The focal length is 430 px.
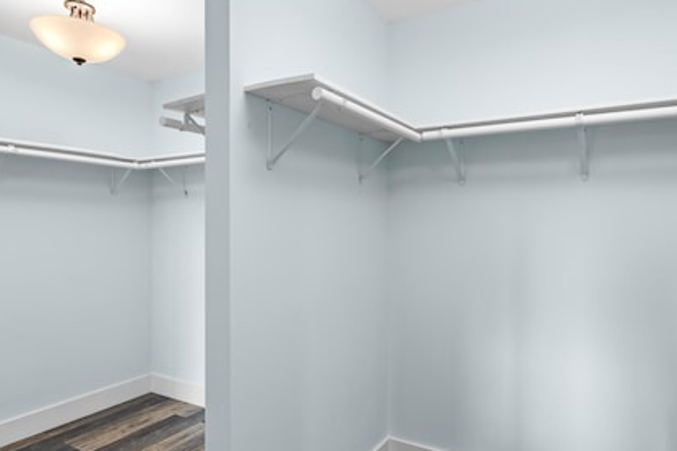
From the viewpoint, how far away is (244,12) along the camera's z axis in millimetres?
1485

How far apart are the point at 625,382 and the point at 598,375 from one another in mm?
103

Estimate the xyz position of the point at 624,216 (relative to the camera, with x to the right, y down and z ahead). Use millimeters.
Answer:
(1233, -38, 1801)

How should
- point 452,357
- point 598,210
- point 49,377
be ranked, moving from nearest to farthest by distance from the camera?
1. point 598,210
2. point 452,357
3. point 49,377

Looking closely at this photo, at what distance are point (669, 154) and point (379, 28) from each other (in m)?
1.51

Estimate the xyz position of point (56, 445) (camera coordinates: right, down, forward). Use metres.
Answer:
(-1.69, 1.33, 2.64)

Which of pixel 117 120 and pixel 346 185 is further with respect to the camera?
pixel 117 120

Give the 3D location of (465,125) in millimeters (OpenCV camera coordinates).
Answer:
(561, -438, 1874)

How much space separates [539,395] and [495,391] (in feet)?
0.66

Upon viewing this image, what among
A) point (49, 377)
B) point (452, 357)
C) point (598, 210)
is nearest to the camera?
point (598, 210)

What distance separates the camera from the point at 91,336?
10.2 feet

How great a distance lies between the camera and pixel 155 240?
3.48 metres

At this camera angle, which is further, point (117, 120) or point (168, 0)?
point (117, 120)

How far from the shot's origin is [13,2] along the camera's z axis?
2.26 m

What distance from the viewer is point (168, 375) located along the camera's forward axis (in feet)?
11.1

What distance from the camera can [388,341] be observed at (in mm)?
2382

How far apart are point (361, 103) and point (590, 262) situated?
1247 millimetres

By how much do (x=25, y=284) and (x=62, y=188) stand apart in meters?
0.66

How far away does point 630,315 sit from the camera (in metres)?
1.78

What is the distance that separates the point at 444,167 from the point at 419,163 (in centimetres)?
14

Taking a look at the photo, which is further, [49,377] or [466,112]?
[49,377]

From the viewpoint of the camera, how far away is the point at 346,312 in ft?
6.65

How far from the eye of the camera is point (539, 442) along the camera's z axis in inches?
77.0
